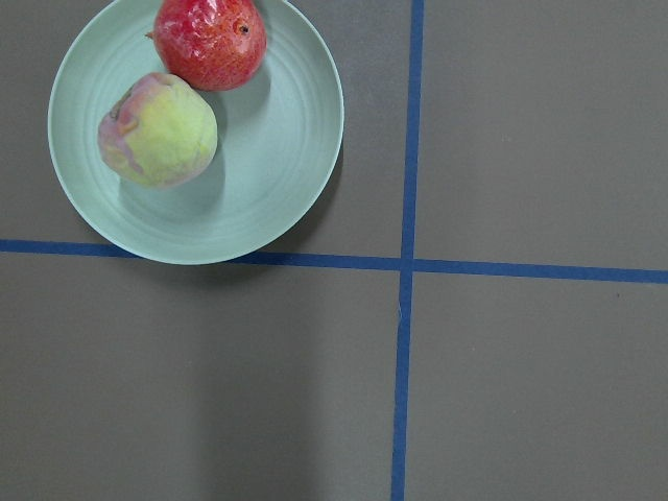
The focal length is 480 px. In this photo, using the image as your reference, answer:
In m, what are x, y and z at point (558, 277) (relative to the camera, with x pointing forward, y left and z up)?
(0.387, -0.180, -0.023)

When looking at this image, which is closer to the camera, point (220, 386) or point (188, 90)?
point (188, 90)

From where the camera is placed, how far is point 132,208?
1.272 ft

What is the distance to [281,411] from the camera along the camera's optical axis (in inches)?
15.15

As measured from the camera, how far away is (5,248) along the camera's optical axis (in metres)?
0.398

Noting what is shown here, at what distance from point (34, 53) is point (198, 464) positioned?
1.214ft

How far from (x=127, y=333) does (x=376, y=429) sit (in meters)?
0.215

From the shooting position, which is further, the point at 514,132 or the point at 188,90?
the point at 514,132

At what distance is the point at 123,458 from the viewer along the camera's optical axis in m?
0.385

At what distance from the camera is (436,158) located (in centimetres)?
39.5

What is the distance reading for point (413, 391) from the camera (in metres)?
0.383

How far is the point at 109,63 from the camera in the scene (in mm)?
389

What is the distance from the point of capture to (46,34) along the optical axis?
1.342 ft

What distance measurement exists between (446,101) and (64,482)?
438 millimetres

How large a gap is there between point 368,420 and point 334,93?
10.21 inches

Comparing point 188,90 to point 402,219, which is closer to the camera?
point 188,90

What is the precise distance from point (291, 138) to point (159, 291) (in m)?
0.166

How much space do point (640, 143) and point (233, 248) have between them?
13.38 inches

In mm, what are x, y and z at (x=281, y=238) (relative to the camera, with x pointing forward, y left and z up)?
(394, 43, 8)

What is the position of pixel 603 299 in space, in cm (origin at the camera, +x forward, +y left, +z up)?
(38.5, -21.6, -4.0)

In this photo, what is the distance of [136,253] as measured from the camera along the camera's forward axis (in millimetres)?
366
